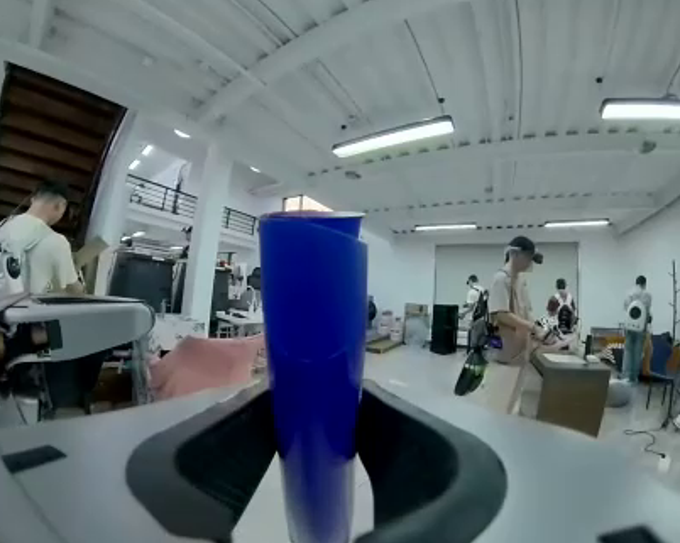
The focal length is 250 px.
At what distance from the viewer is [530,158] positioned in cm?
225.6

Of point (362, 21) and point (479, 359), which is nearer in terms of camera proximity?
point (362, 21)

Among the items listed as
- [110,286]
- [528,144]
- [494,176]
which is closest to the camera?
[110,286]

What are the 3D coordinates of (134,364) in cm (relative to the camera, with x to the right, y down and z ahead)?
(-165.5, 78.9, 166.7)

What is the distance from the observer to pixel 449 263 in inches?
214.71

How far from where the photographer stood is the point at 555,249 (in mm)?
4582

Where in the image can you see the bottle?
(313, 329)

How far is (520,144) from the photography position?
7.380ft

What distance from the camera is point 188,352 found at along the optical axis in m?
1.23

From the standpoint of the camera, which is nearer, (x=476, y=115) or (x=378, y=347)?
(x=476, y=115)

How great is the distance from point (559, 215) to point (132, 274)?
6262mm

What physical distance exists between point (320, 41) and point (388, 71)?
656 mm

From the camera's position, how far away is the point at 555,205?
348.7 centimetres

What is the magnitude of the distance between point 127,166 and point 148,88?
2.557ft

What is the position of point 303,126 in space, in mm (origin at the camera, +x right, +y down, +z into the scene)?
(-380, -1574, 2495)

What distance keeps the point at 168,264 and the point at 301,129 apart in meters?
2.03

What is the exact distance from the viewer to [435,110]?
2090 mm

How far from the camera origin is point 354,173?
9.408ft
